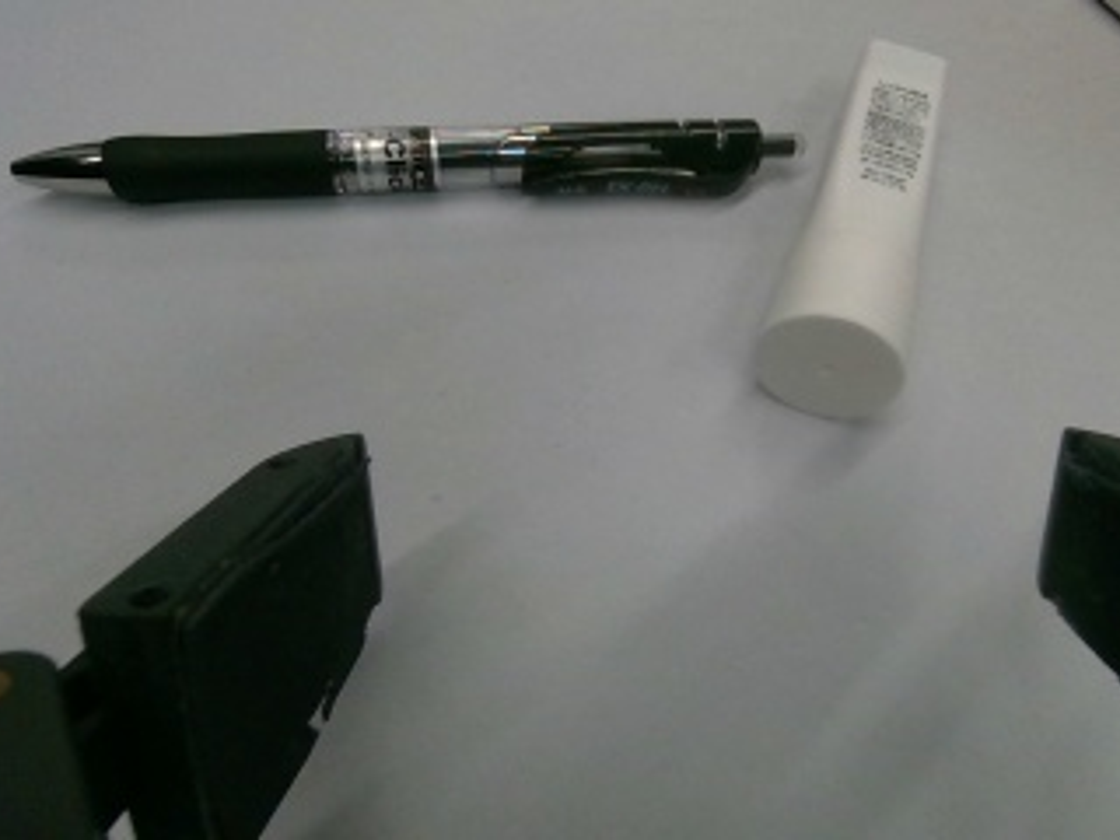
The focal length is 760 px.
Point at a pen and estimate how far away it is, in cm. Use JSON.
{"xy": [673, 155], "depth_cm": 15.5}
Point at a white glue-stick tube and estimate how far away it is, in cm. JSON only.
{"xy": [834, 341], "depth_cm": 12.1}
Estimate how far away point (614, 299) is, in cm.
14.5
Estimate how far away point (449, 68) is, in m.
0.175
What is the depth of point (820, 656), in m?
0.114
